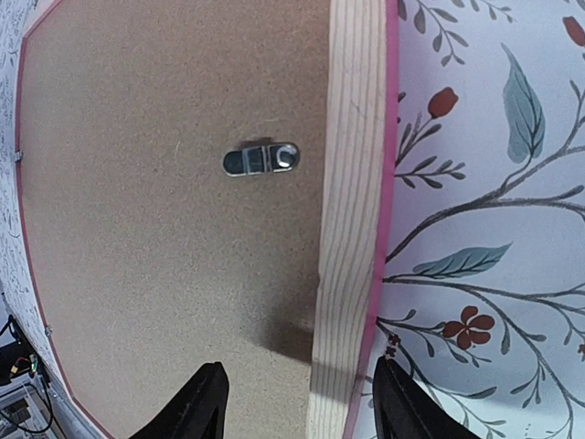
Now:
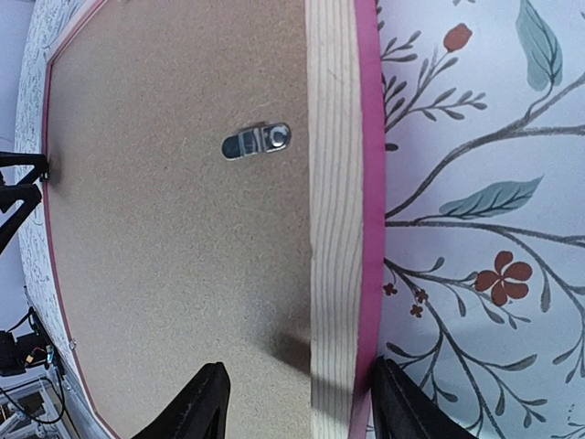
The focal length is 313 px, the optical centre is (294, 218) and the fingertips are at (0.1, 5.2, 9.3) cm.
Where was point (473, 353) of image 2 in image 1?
[440, 385]
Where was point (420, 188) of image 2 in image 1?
[395, 250]
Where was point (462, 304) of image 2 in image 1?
[431, 347]
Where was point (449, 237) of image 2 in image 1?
[421, 293]
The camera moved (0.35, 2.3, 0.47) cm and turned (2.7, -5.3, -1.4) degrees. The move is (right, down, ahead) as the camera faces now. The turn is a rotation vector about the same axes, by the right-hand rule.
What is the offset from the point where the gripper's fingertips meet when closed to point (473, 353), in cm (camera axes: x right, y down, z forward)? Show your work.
Match in image 1: (440, 385)
Lens distortion: too large to triangulate
Depth by eye ≈ 7.7 cm
Right of the camera ≈ 5.4 cm
Down from the camera ≈ 4.1 cm
Offset = (right, down, depth) - fingertips = (5.4, 4.1, 7.7) - (0.1, 5.2, 9.3) = (5.3, -1.1, -1.6) cm
Would closing now pinch that exact spot? no
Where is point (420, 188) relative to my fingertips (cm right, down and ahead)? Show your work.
Match in image 1: (395, 250)
Lens distortion: small
Corrected for the turn = (395, 250) rotated by (-2.7, 5.3, 1.4) degrees = (428, 269)
Disparity in y = 269 - 188 = 81 px
Pixels from centre = 269 - 218 = 51 px
Depth = (focal length × move down - pixels from centre × move ahead) / disparity = (313 × 2.3 - 51 × 0.47) / 81 = (719.9 - 23.97) / 81 = 695.93 / 81 = 8.6 cm
Right of the camera ≈ 3.7 cm
Down from the camera ≈ -0.9 cm
Offset = (right, down, depth) - fingertips = (3.7, -0.9, 8.6) - (0.1, 5.2, 9.3) = (3.6, -6.1, -0.7) cm
Would closing now pinch that exact spot? no
